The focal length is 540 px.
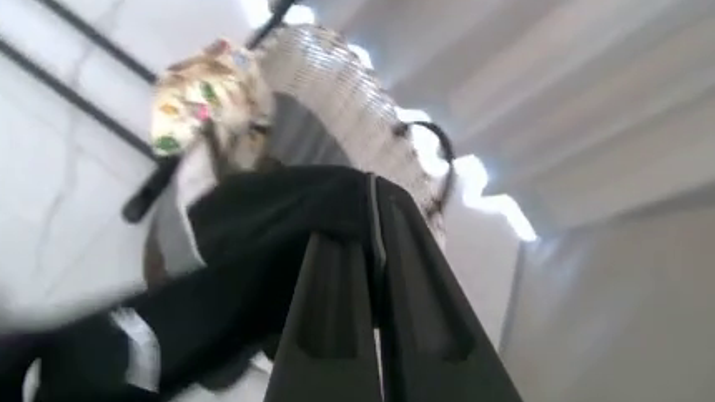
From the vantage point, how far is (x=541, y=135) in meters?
1.45

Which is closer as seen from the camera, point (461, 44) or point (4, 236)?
point (4, 236)

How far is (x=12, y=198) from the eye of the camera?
0.88 m

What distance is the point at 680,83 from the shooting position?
1.20m

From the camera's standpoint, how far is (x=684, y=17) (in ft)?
3.60

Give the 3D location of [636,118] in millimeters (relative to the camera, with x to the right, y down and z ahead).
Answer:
(645, -191, 1298)

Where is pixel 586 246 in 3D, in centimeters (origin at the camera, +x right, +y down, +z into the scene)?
(62.4, 12.6, 152.1)

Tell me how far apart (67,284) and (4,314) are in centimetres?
10.5

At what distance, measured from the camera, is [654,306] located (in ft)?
4.05

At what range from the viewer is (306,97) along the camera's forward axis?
0.89 metres

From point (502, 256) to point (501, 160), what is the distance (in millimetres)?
276

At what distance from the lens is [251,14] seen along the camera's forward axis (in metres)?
1.30

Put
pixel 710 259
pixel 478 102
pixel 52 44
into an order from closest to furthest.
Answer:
pixel 52 44
pixel 710 259
pixel 478 102

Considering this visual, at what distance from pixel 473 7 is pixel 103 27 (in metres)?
0.82

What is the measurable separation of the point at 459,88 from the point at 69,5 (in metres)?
0.95

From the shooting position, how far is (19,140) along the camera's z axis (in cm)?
91.2

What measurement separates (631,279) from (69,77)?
1323 millimetres

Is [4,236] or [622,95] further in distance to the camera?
[622,95]

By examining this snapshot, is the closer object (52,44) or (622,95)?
(52,44)

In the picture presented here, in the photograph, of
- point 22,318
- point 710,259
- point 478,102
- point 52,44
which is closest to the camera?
point 22,318

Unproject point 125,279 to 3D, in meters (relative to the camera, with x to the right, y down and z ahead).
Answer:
(-0.418, 0.142, 0.939)

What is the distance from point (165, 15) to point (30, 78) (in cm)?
33.4

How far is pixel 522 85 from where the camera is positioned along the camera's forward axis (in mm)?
1360
